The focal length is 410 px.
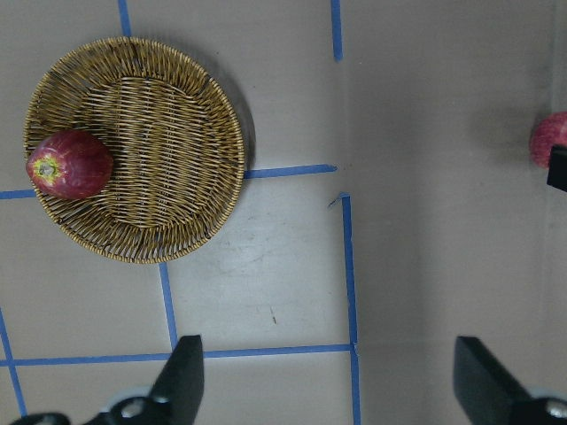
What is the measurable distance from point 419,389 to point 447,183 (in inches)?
10.89

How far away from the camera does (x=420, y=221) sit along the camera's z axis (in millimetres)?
501

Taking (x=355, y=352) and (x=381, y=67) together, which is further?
(x=355, y=352)

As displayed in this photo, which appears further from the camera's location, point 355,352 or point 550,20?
point 355,352

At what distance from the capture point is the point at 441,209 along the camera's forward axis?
0.50 meters

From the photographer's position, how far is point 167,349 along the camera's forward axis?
0.55 m

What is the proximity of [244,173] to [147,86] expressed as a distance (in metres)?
0.15

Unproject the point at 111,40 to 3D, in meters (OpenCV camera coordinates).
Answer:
(-0.189, -0.181, 0.434)

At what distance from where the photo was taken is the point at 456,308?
1.721 feet

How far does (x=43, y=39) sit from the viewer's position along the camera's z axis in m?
0.47

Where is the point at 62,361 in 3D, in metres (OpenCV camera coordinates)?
(-0.315, 0.206, 0.567)

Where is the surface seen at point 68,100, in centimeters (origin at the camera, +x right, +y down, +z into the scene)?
(-25.2, -12.7, 46.7)

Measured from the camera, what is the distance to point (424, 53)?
456mm

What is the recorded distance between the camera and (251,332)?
0.54 meters

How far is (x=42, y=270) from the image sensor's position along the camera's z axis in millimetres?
536

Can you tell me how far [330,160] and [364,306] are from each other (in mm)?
192

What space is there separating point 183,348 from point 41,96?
43.9cm

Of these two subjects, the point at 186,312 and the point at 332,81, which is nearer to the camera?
the point at 332,81

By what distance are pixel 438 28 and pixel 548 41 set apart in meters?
0.12

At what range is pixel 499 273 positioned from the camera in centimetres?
51.3

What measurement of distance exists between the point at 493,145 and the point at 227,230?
1.085 ft
